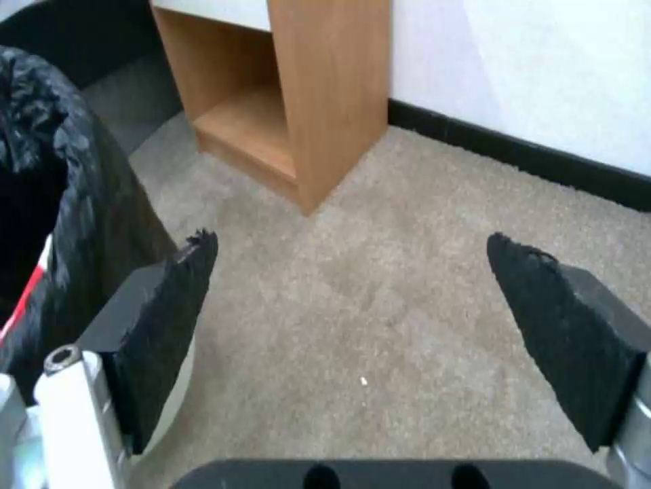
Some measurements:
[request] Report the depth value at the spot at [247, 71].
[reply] approximately 92.3 cm
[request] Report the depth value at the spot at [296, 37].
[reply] approximately 53.5 cm
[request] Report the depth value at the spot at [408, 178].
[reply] approximately 71.5 cm
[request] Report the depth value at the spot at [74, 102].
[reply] approximately 23.4 cm
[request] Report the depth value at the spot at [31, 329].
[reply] approximately 17.8 cm
